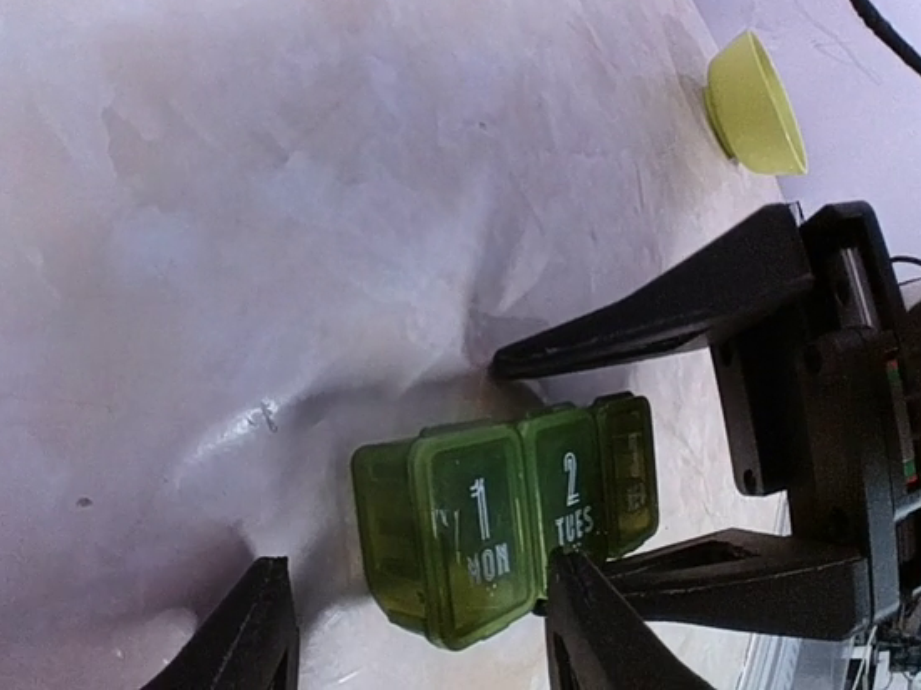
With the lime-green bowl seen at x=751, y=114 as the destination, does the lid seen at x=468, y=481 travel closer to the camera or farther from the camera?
farther
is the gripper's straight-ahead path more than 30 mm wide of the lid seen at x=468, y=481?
No.
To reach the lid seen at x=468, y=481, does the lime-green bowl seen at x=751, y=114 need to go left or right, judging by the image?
left
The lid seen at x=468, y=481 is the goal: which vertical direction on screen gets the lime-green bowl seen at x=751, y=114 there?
down
